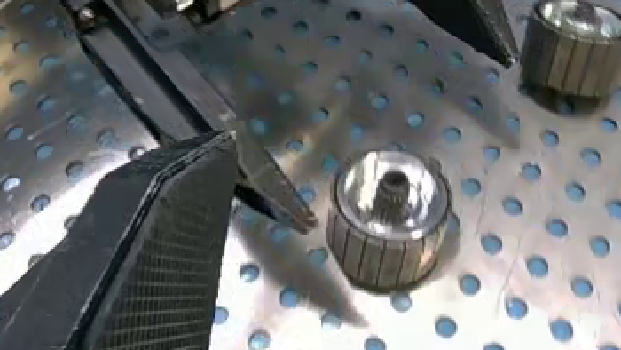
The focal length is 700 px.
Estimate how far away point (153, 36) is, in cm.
16.8
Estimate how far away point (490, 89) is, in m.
0.254
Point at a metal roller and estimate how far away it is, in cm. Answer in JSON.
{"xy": [577, 39], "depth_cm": 23.7}
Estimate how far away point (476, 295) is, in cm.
20.3
